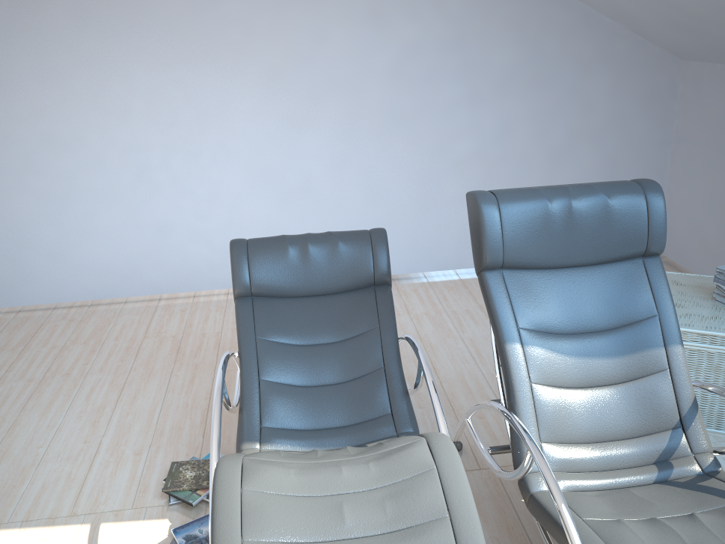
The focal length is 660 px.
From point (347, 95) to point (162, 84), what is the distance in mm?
1233

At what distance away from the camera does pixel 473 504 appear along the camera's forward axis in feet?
5.60

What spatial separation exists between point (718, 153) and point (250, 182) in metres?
3.19

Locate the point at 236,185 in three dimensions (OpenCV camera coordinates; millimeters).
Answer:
(-887, -608, 4675)

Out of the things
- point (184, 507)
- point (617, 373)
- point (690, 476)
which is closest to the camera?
point (690, 476)

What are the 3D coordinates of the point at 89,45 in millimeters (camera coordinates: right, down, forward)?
(-1753, -1455, 4238)

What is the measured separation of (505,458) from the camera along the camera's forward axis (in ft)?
9.85

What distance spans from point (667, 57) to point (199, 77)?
10.8ft

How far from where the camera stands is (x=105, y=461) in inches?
122

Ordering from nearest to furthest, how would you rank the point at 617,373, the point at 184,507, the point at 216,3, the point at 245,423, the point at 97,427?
the point at 617,373 < the point at 245,423 < the point at 184,507 < the point at 97,427 < the point at 216,3

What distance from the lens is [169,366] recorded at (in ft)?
12.9

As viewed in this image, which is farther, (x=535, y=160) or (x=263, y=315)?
(x=535, y=160)

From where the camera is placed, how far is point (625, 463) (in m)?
2.31

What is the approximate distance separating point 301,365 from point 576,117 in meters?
3.10

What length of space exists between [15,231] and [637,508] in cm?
425

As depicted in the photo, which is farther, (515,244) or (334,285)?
(334,285)

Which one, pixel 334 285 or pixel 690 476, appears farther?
pixel 334 285

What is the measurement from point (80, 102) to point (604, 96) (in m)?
3.63

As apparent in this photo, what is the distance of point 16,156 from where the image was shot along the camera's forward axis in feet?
14.5

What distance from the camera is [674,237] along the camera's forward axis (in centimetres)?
504

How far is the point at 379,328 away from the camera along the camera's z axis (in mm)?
2878

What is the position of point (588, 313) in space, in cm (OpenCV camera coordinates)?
(84, 16, 248)

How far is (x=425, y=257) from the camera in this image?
5042mm
